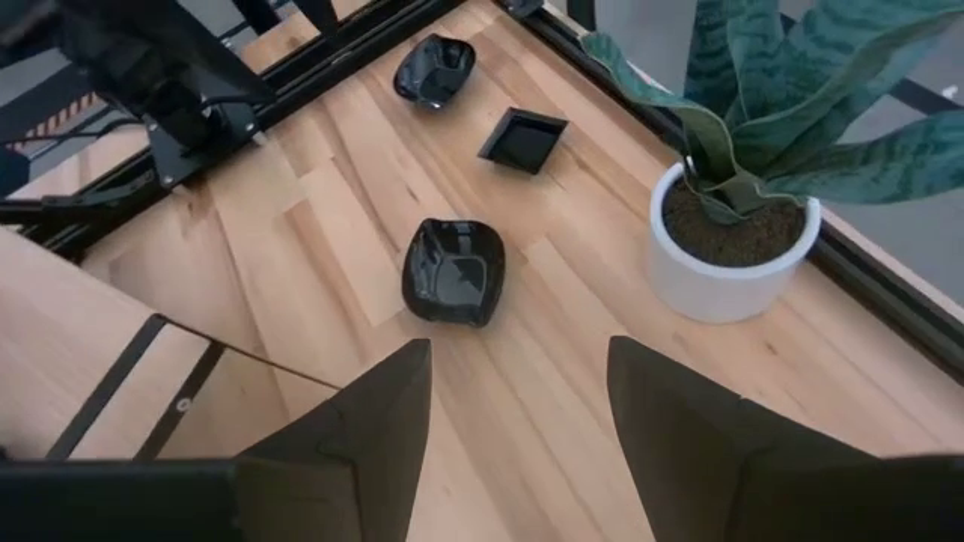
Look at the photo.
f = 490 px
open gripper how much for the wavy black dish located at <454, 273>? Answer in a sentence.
The real width of the wavy black dish located at <454, 273> is roughly 8.0 cm.
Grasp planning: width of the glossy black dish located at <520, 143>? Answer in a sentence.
Width-wise, the glossy black dish located at <520, 143> comes in at 5.8 cm.
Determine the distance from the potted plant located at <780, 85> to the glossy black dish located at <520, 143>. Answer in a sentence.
The estimated distance from the glossy black dish located at <520, 143> to the potted plant located at <780, 85> is 24.5 cm.
